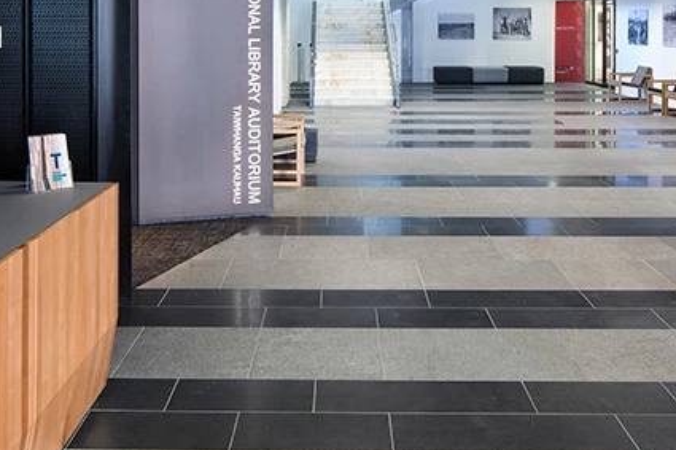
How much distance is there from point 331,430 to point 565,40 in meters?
28.2

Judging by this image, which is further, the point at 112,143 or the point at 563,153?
the point at 563,153

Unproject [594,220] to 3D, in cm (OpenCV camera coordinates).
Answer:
(214, -4, 883)

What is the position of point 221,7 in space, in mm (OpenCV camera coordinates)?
(-951, -1783, 8530)

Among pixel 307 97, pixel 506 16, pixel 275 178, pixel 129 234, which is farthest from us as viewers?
pixel 506 16

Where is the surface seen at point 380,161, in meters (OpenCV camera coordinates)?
(0.52, -0.77, 12.63)

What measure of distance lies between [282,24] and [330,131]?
611 centimetres

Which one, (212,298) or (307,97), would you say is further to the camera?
(307,97)

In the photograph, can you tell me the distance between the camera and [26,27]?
19.3 ft

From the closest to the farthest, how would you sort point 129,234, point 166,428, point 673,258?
1. point 166,428
2. point 129,234
3. point 673,258

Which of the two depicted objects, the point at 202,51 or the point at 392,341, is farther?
the point at 202,51

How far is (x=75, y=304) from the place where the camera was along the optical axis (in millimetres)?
3943

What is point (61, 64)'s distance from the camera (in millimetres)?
5911

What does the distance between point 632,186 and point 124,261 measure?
6.32 metres

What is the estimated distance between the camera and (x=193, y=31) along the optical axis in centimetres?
850

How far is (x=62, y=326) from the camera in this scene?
12.4ft

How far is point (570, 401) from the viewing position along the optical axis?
177 inches

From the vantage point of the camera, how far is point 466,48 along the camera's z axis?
3072cm

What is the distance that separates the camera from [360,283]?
660cm

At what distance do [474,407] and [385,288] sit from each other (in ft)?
6.98

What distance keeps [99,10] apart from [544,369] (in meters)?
3.19

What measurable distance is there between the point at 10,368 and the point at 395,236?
16.9 feet

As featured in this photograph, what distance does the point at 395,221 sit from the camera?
8.73 metres
